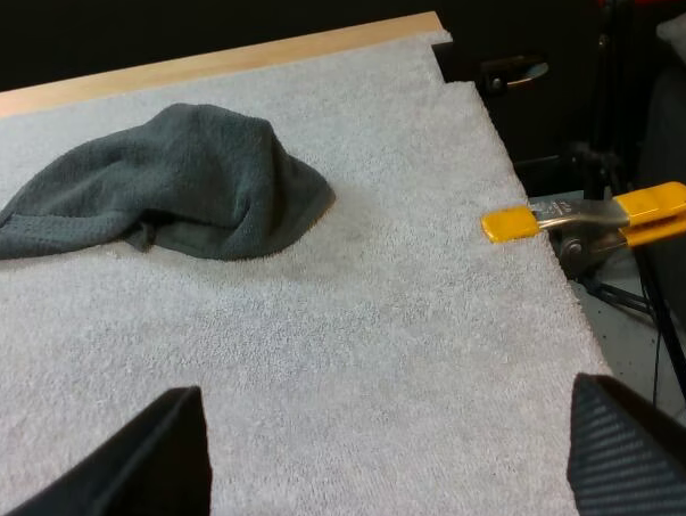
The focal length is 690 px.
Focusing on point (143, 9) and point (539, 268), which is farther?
point (143, 9)

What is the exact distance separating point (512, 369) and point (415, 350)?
0.05 m

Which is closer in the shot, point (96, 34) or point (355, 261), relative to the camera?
point (355, 261)

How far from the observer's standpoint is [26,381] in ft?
1.34

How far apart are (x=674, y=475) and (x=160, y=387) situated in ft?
1.13

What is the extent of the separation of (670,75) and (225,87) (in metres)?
0.56

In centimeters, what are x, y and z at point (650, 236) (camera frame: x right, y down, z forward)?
(21.0, -1.5, 47.5)

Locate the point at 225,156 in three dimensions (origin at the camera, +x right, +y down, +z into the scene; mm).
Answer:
(-79, -68, 470)

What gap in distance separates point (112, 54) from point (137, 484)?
86.2 centimetres

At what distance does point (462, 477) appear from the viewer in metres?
0.33

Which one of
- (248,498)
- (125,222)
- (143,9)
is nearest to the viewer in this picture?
(248,498)

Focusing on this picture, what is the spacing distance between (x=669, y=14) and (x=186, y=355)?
75.4cm

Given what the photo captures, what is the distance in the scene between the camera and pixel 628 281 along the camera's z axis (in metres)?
1.12

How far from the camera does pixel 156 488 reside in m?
0.09

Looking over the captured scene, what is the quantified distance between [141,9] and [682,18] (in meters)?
0.62

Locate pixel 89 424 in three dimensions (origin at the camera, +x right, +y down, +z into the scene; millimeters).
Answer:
(-137, 90, 377)

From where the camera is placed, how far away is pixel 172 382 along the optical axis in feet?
1.29

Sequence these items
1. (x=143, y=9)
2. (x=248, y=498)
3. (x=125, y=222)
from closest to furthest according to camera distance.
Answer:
(x=248, y=498) < (x=125, y=222) < (x=143, y=9)

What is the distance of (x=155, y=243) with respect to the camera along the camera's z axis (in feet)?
1.59

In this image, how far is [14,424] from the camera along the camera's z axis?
384mm

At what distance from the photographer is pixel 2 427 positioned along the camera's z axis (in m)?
0.38

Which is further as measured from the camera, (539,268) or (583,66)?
(583,66)

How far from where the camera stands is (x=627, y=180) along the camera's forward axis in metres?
0.94
